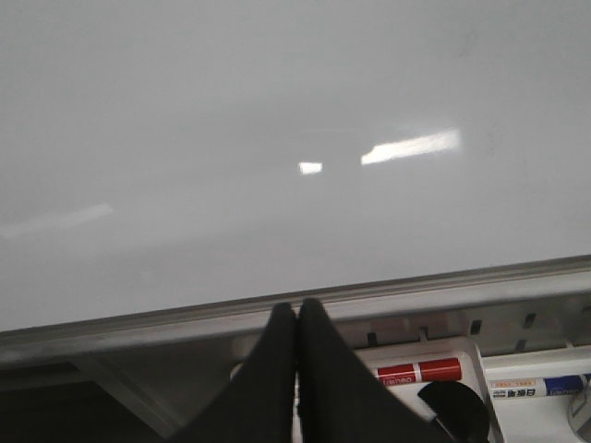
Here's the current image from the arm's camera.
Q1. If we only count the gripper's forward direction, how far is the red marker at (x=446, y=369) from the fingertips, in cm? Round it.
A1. About 19 centimetres.

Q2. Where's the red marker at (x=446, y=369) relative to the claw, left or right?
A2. Right.

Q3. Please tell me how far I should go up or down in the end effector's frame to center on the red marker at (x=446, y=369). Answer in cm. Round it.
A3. 17 centimetres down.

